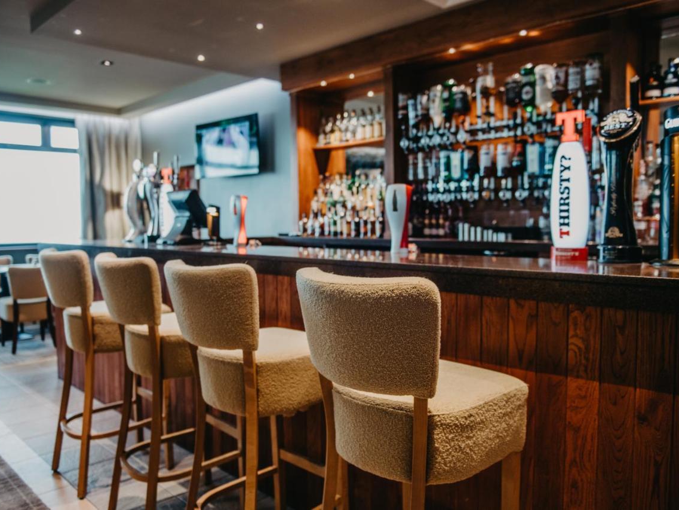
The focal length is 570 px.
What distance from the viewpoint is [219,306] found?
1.59 m

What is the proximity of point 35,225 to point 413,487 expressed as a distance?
27.9ft

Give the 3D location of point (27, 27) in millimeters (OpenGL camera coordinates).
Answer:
(-2534, 1849, -4580)

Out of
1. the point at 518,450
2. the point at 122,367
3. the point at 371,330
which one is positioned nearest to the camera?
the point at 371,330

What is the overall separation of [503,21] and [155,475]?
11.2 ft

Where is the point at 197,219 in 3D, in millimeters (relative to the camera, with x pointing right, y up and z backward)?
(-861, 213, -3422)

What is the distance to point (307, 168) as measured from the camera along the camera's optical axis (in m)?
5.60

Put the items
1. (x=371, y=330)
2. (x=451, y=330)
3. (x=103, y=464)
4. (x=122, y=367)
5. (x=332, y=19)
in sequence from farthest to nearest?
(x=332, y=19) > (x=122, y=367) > (x=103, y=464) > (x=451, y=330) > (x=371, y=330)

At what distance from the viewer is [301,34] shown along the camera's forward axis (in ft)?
14.5

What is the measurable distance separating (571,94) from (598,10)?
0.55 meters

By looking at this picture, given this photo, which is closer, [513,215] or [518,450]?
[518,450]

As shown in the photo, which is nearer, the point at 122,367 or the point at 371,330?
the point at 371,330

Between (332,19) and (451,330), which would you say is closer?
(451,330)

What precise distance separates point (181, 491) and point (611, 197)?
2.08 meters

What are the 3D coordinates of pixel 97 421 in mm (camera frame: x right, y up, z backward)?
(-1450, -995, -3381)

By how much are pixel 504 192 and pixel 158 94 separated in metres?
5.17

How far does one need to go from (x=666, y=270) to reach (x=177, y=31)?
12.6ft

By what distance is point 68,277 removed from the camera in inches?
95.3

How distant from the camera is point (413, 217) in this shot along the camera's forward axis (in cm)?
482

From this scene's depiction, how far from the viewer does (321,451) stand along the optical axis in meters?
2.14

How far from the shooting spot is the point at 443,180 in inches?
177

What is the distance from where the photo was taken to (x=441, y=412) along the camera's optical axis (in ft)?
3.83

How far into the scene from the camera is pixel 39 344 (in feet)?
18.7
